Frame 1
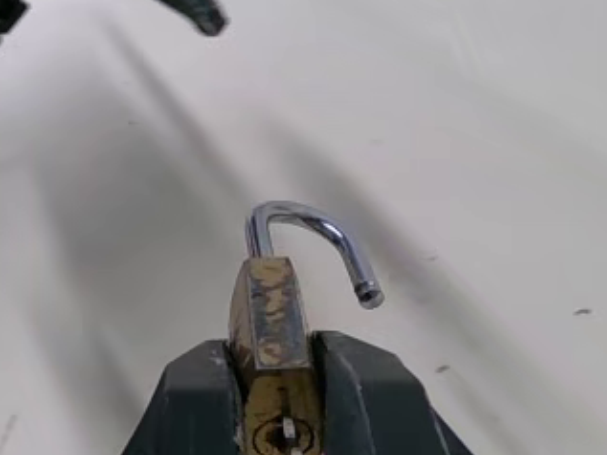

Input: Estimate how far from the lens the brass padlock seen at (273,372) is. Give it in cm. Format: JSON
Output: {"answer_cm": 9.1}
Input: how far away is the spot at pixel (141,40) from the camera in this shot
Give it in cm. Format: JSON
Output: {"answer_cm": 33.8}
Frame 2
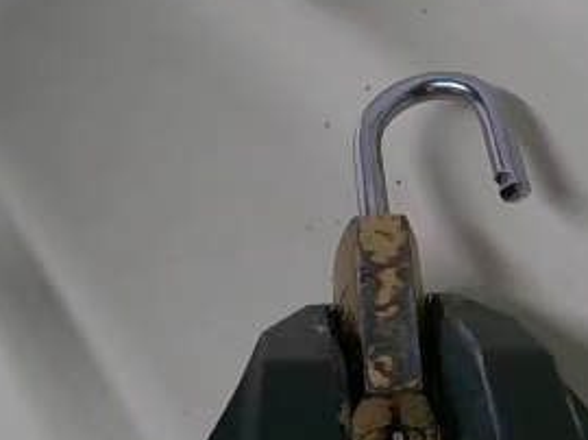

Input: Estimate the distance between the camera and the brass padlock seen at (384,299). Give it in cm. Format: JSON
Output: {"answer_cm": 9.1}
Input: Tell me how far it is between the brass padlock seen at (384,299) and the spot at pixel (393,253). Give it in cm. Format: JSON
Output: {"answer_cm": 0.6}
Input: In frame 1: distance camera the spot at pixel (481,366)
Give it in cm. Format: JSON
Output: {"answer_cm": 19.0}
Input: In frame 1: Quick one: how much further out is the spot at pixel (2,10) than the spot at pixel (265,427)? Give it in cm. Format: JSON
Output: {"answer_cm": 8.4}
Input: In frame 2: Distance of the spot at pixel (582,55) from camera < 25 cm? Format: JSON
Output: {"answer": true}
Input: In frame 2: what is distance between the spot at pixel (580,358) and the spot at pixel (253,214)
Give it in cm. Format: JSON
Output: {"answer_cm": 6.3}
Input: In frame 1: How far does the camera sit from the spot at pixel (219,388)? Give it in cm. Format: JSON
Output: {"answer_cm": 7.9}
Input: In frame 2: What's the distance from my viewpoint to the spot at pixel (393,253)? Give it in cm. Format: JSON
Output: {"answer_cm": 9.4}
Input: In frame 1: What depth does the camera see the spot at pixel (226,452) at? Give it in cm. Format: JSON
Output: {"answer_cm": 7.0}
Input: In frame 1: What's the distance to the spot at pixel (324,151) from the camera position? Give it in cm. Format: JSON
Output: {"answer_cm": 25.8}
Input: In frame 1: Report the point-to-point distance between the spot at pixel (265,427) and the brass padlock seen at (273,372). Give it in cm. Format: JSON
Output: {"answer_cm": 0.8}
